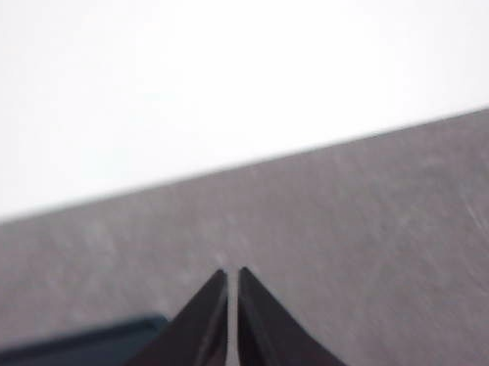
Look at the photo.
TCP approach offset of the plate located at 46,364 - 216 millimetres
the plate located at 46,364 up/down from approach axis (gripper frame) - down by 237 millimetres
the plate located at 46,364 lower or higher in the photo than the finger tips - lower
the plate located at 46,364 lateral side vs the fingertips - left
